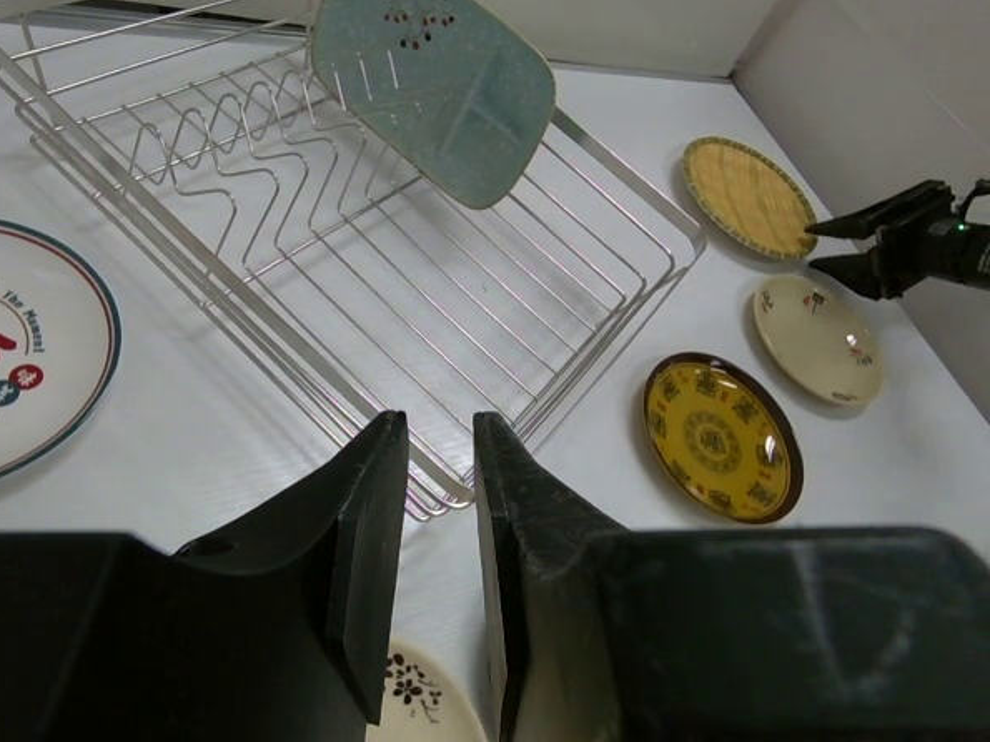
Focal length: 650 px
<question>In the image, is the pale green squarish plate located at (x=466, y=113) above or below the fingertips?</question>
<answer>In the image, the pale green squarish plate located at (x=466, y=113) is above the fingertips.</answer>
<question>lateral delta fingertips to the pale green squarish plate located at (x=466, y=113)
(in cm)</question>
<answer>Approximately 1.1 cm right.</answer>
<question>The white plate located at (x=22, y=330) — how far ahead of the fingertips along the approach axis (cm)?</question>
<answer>16.9 cm forward.</answer>
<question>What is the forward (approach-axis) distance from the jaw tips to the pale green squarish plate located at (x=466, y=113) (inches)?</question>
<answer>14.3 in ahead.</answer>
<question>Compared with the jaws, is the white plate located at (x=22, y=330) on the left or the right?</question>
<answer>It's left for the white plate located at (x=22, y=330).</answer>
